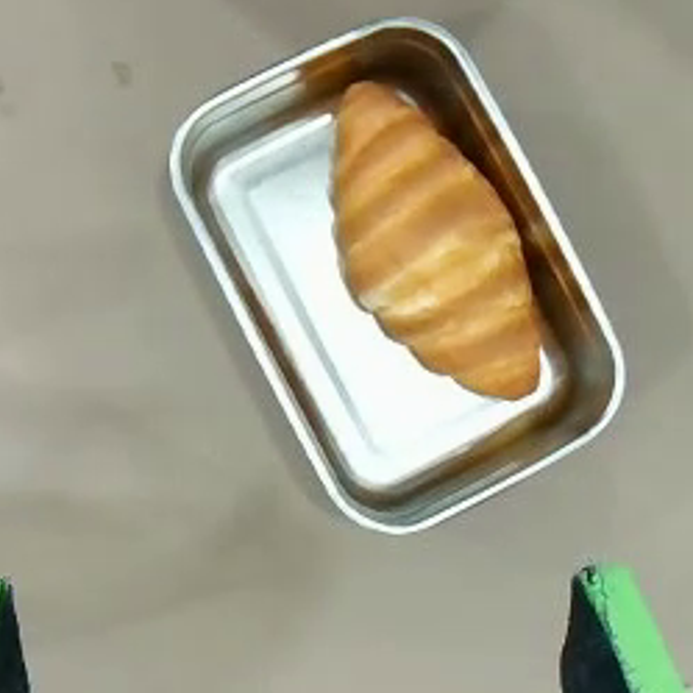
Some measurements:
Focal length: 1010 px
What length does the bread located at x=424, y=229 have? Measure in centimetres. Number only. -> 12.0
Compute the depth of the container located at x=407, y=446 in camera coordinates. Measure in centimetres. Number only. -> 42.7
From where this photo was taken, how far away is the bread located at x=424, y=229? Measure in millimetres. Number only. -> 390
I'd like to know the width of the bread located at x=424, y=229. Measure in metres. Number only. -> 0.068
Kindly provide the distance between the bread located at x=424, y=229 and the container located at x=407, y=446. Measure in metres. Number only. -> 0.097
